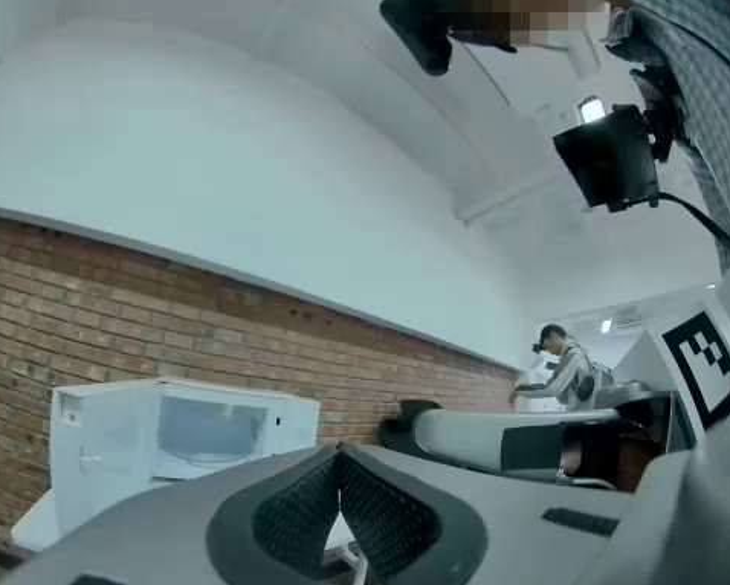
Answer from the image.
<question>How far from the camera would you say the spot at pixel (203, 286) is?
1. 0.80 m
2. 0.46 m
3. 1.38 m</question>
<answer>1. 0.80 m</answer>
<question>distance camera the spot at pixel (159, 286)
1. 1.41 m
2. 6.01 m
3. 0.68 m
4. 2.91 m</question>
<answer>3. 0.68 m</answer>
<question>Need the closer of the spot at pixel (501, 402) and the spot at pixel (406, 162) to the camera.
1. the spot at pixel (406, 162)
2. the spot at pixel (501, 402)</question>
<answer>1. the spot at pixel (406, 162)</answer>
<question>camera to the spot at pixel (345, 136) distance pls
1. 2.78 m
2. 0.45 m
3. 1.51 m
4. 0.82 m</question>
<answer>3. 1.51 m</answer>
